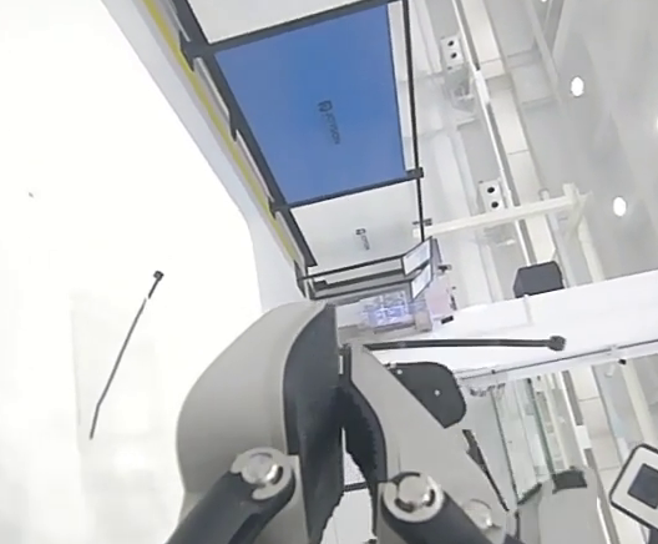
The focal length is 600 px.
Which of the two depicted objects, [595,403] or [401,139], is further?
[595,403]

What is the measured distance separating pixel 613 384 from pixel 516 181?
2019 mm

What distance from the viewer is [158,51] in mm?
2072

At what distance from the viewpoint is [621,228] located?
15.290ft

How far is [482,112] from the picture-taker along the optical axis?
210.95 inches

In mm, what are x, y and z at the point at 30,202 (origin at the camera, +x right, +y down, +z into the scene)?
(-157, -35, 304)

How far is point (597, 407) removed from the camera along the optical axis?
483.8 cm

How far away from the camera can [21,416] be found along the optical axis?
251 mm

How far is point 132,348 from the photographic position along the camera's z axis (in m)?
0.369

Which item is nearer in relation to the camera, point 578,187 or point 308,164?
point 308,164

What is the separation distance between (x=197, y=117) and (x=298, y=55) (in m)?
0.495

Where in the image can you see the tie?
(497, 341)

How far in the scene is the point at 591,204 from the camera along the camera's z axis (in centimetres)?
500.9

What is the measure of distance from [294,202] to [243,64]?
3.282 ft

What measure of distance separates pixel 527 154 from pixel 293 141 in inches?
124.70

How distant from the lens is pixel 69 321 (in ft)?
1.010

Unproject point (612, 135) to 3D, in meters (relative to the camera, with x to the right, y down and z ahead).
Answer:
(2.290, -1.082, 4.681)

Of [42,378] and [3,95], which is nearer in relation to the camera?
[42,378]
